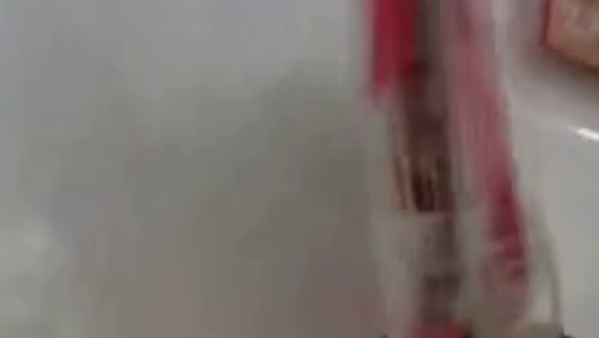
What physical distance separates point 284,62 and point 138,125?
0.049m

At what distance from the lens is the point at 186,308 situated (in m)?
0.194

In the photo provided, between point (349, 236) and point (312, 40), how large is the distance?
0.208 feet

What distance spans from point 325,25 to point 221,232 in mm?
77

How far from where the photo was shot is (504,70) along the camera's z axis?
10.03 inches

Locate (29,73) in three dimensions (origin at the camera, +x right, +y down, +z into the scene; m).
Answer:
(-0.068, -0.024, 0.197)

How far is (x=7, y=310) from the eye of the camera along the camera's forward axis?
0.179 meters

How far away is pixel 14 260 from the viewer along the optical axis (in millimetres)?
183

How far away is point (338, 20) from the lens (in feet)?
0.773

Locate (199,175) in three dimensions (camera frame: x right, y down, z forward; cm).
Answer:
(-2.7, 0.2, 20.5)

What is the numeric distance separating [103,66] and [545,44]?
0.497 feet

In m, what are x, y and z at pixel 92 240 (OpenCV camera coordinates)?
(-0.052, 0.019, 0.190)

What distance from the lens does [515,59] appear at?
259 mm

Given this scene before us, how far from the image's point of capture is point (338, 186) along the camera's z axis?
21.9 cm

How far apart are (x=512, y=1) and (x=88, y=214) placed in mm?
172

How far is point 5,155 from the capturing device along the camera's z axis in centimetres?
18.9

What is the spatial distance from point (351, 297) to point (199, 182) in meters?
0.056

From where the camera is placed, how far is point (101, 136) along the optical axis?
0.652ft
